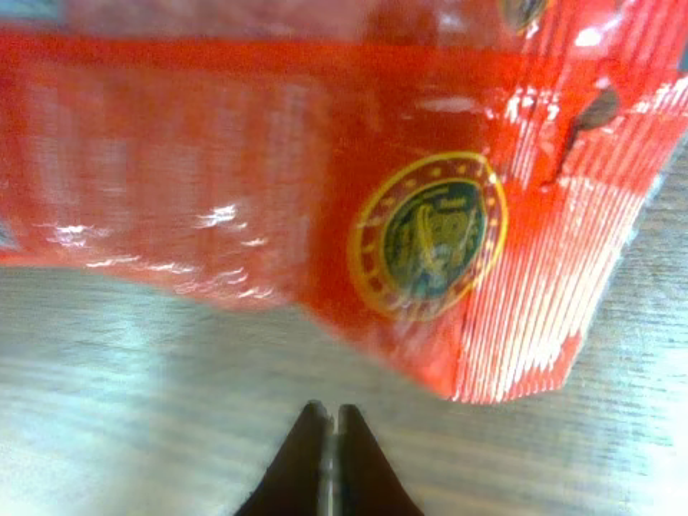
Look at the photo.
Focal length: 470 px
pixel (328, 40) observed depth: 9.5 cm.
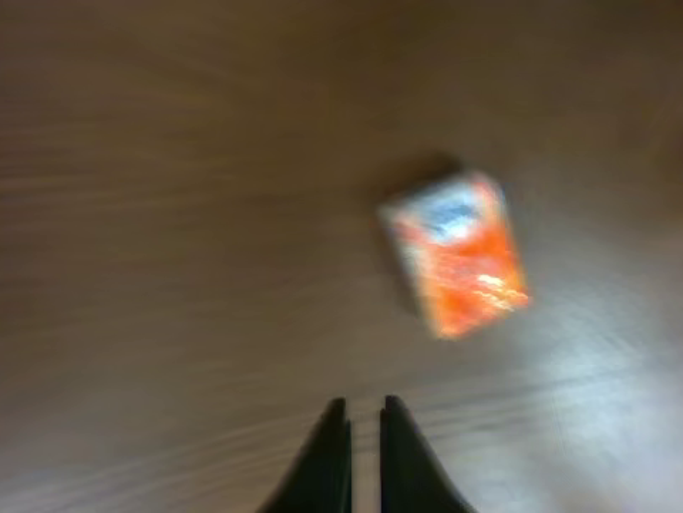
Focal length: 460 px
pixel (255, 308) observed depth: 26.0 cm.
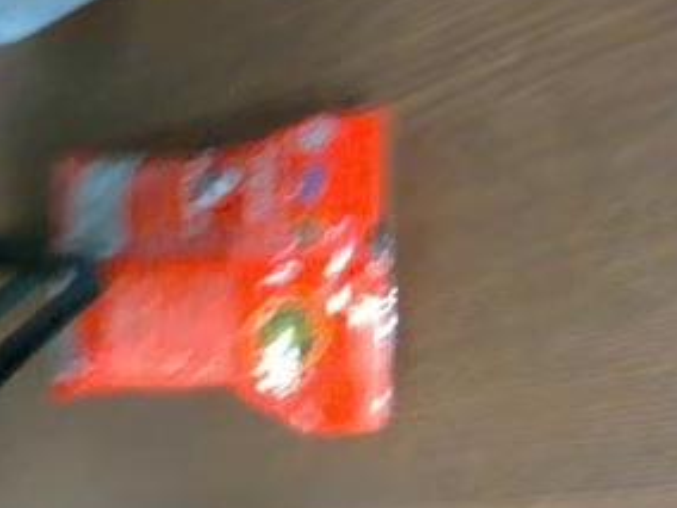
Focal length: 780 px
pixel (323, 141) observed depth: 27.7 cm.
